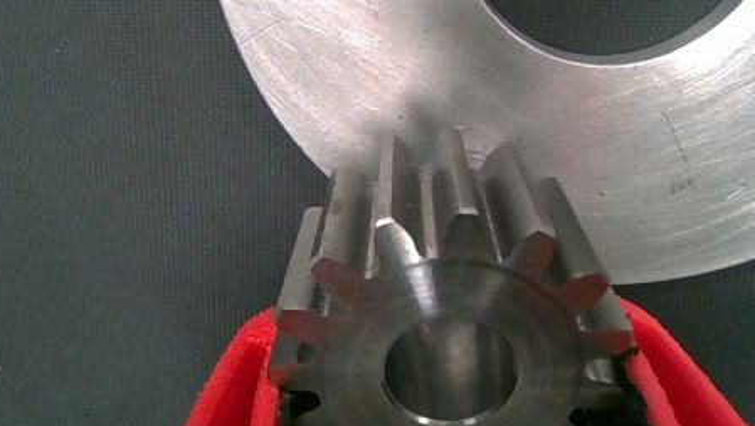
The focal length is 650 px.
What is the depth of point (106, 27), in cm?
12.3
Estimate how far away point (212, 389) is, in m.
0.073
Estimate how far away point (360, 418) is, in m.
0.076
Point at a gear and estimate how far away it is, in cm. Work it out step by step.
Pixel: (451, 320)
Edge pixels: (314, 392), (590, 244)
Apparent size = √((590 - 314)² + (392 - 244)²) = 313 px
Physical size ≈ 3.6 cm
Distance = focal length · physical size / apparent size = 650 · 3.6 / 313 = 7.5 cm
